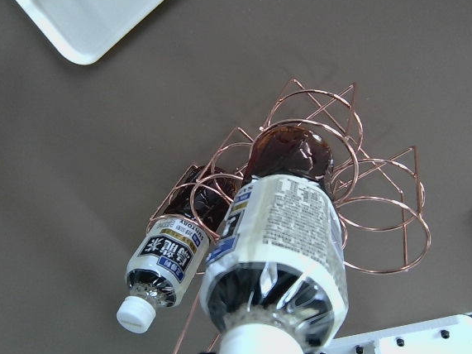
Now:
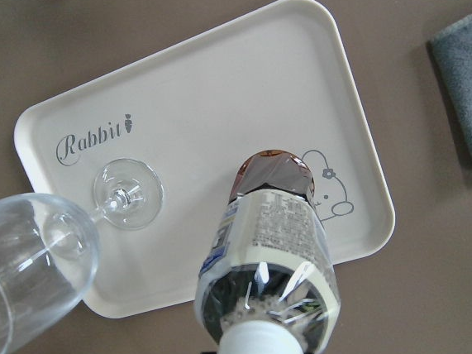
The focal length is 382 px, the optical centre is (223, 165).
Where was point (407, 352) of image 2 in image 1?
[343, 5]
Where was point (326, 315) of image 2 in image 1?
moved
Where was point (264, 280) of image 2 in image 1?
moved
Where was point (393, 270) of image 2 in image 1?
out of view
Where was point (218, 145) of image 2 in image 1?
out of view
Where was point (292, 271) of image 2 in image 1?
moved
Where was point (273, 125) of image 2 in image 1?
out of view
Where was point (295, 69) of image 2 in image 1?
out of view
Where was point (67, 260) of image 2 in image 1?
out of view
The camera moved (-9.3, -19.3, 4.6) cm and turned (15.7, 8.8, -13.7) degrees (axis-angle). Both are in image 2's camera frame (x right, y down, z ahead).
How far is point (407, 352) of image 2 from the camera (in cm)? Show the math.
Same point in image 1: (343, 5)
Lens distortion: small
With the camera's turn undone = (343, 5) rotated by (-15.7, -8.8, 13.7) degrees = (295, 143)
Shift in y = 143 - 352 = -209 px
Pixels from centre = 143 - 165 = -22 px
Depth = (focal length · move down - pixels from centre · move ahead) / shift = (382 · (-19.3) - (-22) · 4.6) / (-209) = (-7372.6 - (-101.2)) / (-209) = -7271.4 / (-209) = 34.8 cm
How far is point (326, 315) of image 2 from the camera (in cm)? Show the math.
Same point in image 1: it moved, so can't triangulate
Depth by eye ≈ 15.0 cm
